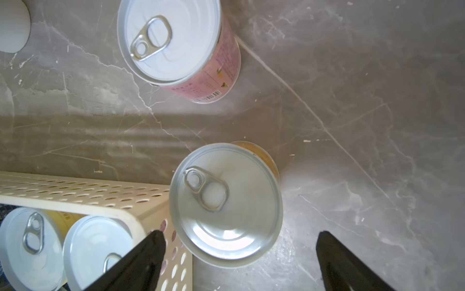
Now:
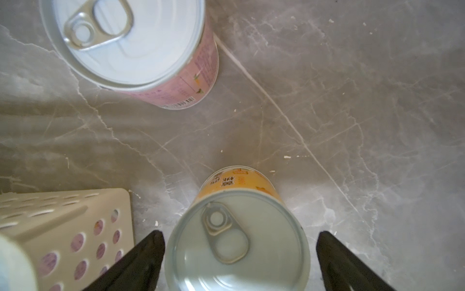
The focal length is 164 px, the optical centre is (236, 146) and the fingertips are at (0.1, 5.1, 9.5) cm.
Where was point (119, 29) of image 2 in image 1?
[163, 42]
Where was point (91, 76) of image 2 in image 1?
[146, 77]
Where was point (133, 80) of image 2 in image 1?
[172, 77]
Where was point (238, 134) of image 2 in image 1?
[259, 121]
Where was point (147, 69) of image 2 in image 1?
[181, 68]
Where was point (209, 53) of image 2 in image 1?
[228, 51]
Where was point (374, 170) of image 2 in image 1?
[408, 153]
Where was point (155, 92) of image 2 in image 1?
[188, 86]
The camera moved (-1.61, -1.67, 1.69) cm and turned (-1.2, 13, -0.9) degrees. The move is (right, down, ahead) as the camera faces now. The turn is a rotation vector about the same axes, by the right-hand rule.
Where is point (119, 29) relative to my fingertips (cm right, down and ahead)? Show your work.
Match in image 1: (163, 42)
Lens distortion: small
With the camera's turn undone = (163, 42) rotated by (1.2, -13, 0.9) degrees = (113, 20)
Shift in y = 20 − 29 = -9 px, too small to triangulate
Estimated depth ≈ 8.1 cm
Right of the camera ≈ -5.8 cm
Down from the camera ≈ -5.4 cm
Offset = (right, down, depth) − fingertips = (-5.8, -5.4, 8.1) − (0.1, 5.1, 9.5) = (-5.9, -10.5, -1.4) cm
Between the fingers? no
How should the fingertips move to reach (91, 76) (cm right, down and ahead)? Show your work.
Match in image 1: (146, 77)
Lens distortion: small, but non-square pixels can throw off triangulation
Estimated depth ≈ 8.1 cm
Right of the camera ≈ -7.2 cm
Down from the camera ≈ -3.2 cm
Offset = (right, down, depth) − fingertips = (-7.2, -3.2, 8.1) − (0.1, 5.1, 9.5) = (-7.3, -8.3, -1.4) cm
Between the fingers? no
